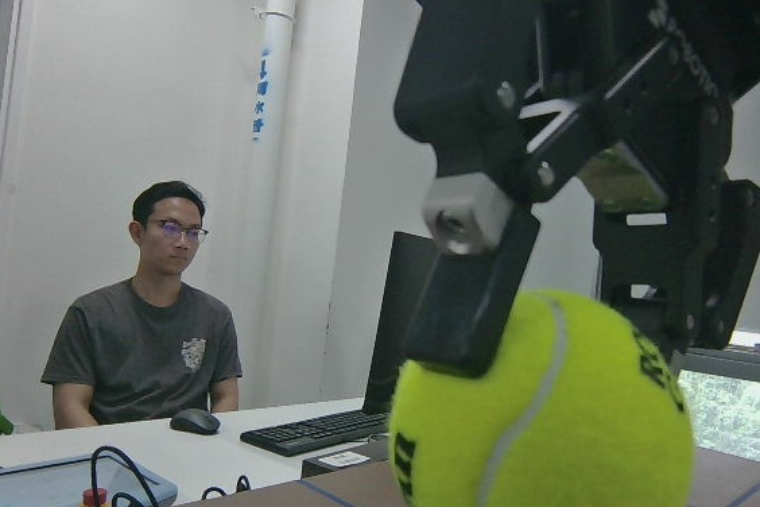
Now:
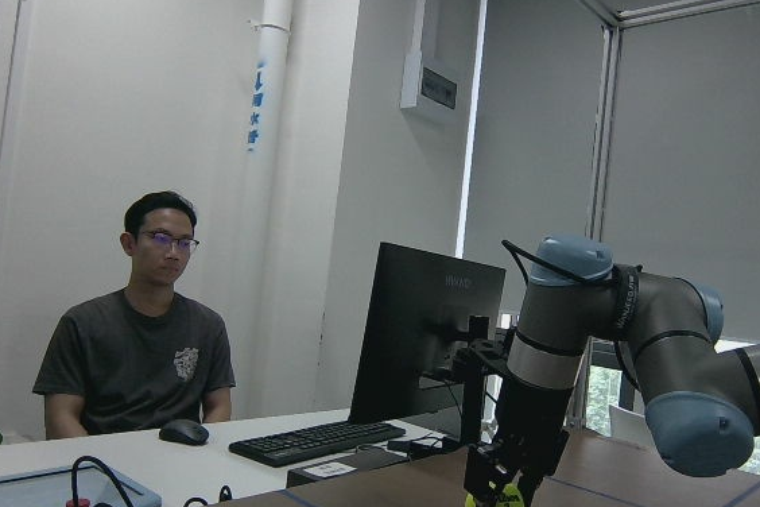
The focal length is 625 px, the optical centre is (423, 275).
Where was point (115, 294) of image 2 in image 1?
[122, 284]
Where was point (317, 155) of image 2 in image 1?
[323, 144]
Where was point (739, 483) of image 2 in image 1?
[752, 473]
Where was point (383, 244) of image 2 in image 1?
[397, 234]
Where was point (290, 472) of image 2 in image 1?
[305, 462]
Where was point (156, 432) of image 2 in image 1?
[167, 421]
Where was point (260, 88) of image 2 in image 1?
[265, 76]
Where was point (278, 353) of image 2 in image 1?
[284, 343]
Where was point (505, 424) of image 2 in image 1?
moved
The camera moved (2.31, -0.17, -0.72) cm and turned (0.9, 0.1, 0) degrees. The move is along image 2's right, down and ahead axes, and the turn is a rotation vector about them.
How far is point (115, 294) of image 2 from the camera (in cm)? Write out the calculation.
Match in image 1: (122, 284)
Lens distortion: small
Corrected for the turn = (122, 284) rotated by (-0.9, -0.1, 0) degrees = (121, 294)
Shift in x = 121 - 115 = 6 px, too small to triangulate
Depth by eye ≈ 166.1 cm
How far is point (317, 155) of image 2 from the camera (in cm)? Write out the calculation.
Match in image 1: (323, 144)
Lens distortion: small
Corrected for the turn = (323, 144) rotated by (-0.9, -0.1, 0) degrees = (322, 154)
Shift in x = 322 - 317 = 5 px, too small to triangulate
Depth by eye ≈ 246.0 cm
